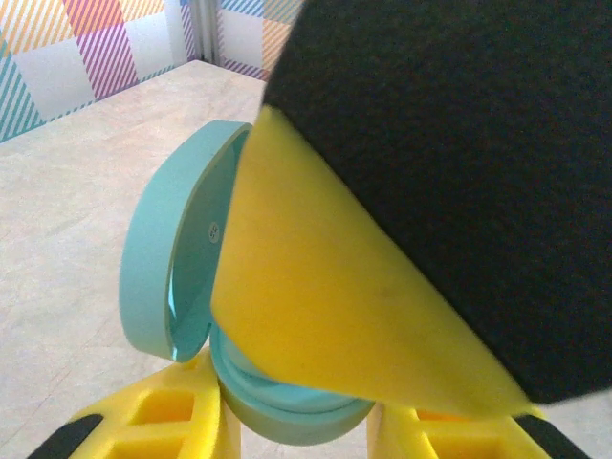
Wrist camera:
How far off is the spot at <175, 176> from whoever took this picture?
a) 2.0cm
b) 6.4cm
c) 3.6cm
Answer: b)
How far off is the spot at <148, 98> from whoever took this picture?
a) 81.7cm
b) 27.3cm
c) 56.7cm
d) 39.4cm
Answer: c)
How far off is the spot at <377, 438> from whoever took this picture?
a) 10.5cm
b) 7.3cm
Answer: b)
